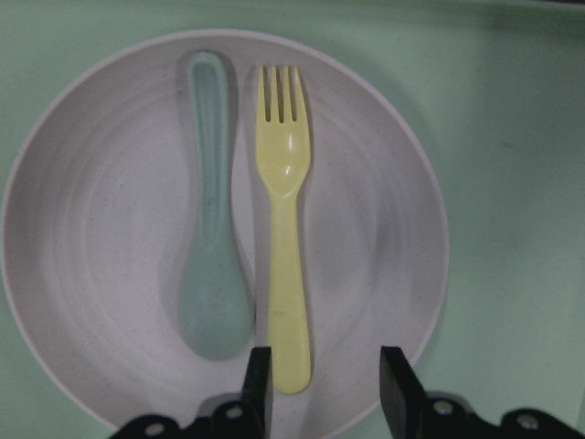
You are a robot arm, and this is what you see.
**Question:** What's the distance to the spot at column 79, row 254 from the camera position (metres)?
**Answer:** 0.209m.

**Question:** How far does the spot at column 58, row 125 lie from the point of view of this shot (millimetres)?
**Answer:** 179mm.

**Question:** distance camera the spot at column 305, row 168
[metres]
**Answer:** 0.197m.

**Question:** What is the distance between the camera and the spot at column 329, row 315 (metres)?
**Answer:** 0.223m.

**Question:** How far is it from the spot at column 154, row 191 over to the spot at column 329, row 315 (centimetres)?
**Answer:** 10.9cm.

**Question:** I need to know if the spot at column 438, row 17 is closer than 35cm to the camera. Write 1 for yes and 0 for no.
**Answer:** 1

